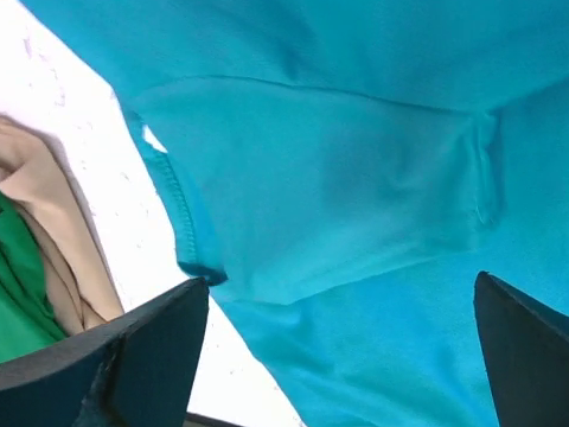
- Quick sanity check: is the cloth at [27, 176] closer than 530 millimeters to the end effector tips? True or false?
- true
